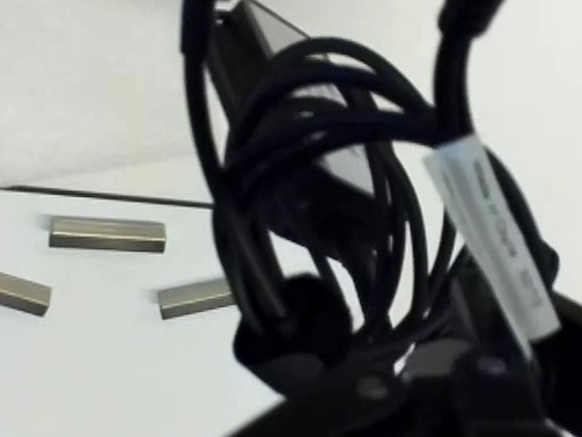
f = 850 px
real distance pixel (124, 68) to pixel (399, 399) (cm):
34.1
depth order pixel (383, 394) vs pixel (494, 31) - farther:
pixel (494, 31)
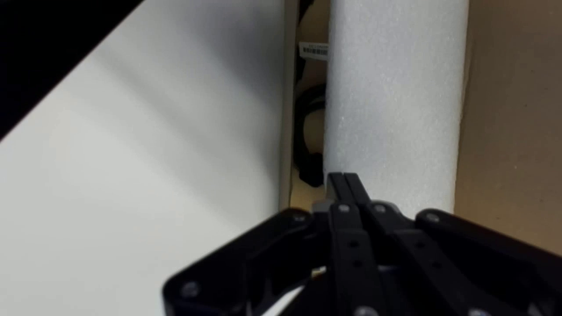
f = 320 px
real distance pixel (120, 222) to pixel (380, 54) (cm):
22.8
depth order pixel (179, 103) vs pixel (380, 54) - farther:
pixel (179, 103)
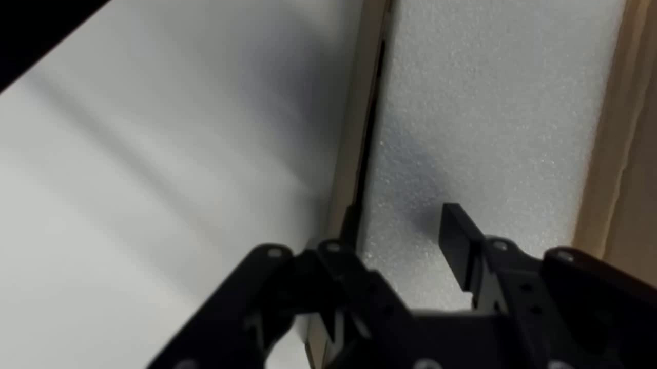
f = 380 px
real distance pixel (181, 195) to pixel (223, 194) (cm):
2.0
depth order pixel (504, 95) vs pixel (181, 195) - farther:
pixel (181, 195)
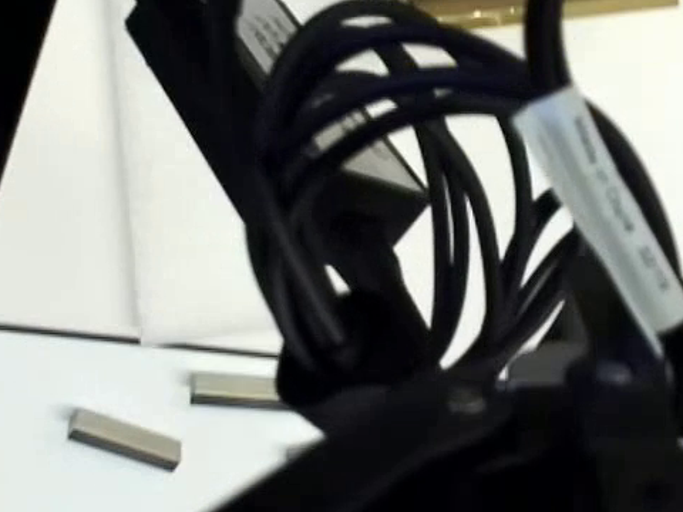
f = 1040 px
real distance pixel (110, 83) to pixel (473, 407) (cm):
38.2
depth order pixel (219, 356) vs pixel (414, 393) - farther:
pixel (219, 356)
